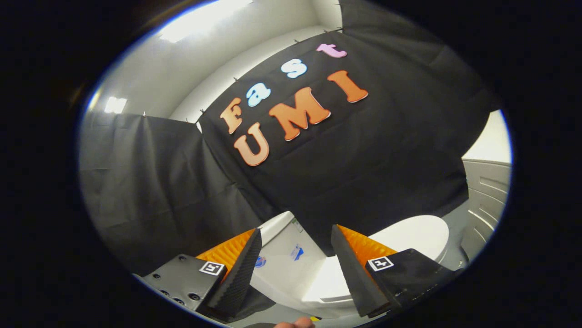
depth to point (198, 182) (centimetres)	111
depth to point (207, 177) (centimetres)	118
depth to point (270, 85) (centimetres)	108
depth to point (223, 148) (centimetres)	134
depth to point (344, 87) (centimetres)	88
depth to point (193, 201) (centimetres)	97
